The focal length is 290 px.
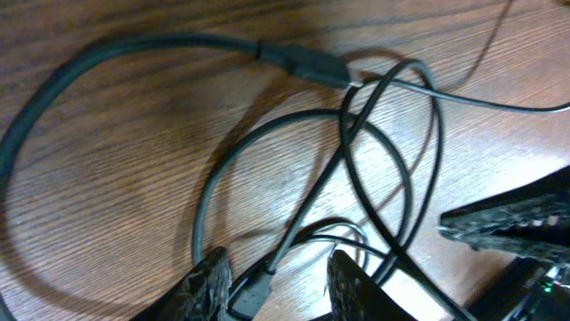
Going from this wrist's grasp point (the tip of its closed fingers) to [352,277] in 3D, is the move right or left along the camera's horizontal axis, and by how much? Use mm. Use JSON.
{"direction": "right", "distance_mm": 18}

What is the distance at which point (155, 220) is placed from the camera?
0.355ft

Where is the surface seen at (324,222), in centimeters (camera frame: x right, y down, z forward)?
(2.1, 3.3, 15.8)

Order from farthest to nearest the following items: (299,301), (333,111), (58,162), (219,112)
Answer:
(299,301) → (333,111) → (219,112) → (58,162)

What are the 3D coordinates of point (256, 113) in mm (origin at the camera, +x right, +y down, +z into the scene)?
(-12, -19, 115)

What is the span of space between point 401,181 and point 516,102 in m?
0.13

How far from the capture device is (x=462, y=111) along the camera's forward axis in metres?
0.19

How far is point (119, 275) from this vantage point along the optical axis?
0.11m

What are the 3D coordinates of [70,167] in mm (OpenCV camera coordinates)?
(-66, 2, 88)

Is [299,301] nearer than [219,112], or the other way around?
[219,112]

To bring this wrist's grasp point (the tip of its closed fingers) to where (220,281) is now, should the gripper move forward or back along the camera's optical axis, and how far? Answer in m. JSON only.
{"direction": "back", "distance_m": 0.019}

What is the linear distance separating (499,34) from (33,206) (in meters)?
0.25

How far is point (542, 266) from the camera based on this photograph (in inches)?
14.34

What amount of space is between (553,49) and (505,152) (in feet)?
0.29

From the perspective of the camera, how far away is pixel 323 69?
0.10 m

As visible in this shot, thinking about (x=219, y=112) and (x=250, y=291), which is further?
(x=250, y=291)

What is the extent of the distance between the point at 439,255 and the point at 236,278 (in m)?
0.19

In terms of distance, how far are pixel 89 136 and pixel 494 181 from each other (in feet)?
0.98

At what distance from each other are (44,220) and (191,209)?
0.04 m

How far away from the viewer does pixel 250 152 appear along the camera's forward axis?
11.9 cm

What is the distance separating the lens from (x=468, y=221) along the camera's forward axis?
125mm

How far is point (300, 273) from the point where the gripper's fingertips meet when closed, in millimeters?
72

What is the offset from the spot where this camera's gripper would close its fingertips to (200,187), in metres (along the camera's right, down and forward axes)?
(-0.032, -0.023, 0.018)

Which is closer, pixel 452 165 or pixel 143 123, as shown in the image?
pixel 143 123

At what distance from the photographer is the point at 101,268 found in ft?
0.34

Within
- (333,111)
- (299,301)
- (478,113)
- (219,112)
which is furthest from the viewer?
(478,113)

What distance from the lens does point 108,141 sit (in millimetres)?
91
